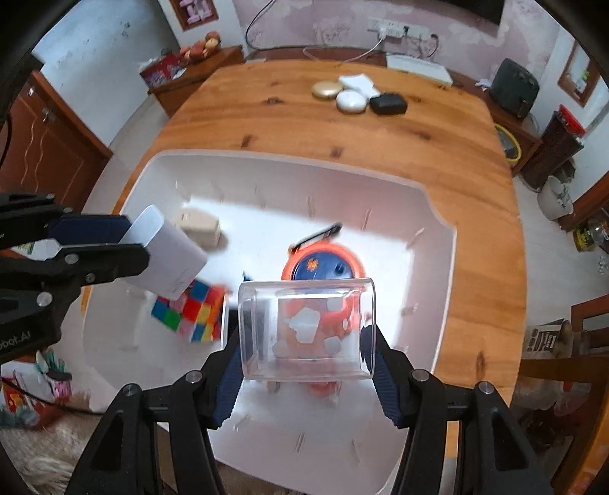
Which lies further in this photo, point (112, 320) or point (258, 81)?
point (258, 81)

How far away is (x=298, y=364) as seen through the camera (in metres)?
0.10

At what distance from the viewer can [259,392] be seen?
0.21m

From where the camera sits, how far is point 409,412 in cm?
6.1

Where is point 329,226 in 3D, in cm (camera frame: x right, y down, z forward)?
(2.2, -4.5, 24.7)

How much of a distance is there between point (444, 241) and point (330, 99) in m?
0.31

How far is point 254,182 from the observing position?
0.22 meters

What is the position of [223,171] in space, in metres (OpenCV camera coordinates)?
(-0.085, -0.099, 0.213)

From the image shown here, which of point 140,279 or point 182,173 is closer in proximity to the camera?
point 140,279

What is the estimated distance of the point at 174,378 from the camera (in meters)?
0.22

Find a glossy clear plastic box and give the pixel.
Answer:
[304, 327]

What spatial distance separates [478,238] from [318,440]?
0.29 meters

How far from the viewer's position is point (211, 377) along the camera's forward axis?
0.08 metres

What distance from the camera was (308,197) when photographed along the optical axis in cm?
22.0

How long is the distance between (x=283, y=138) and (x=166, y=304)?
0.26 m

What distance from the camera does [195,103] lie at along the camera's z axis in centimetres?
36.5

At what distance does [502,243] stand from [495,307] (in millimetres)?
87

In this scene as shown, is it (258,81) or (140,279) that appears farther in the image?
(258,81)
